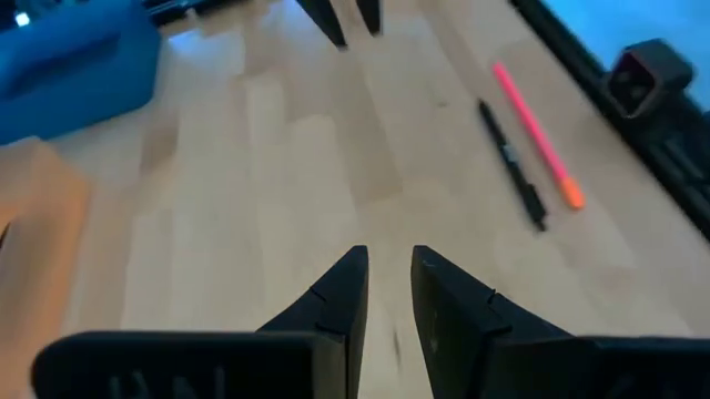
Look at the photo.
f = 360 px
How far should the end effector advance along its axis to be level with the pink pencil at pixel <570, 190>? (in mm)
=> 176 millimeters
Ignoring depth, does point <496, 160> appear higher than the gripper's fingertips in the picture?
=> yes
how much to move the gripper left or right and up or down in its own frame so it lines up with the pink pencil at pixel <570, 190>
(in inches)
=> 6.3 inches right and 1.3 inches down
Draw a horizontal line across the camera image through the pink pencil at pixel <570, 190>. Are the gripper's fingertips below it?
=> yes
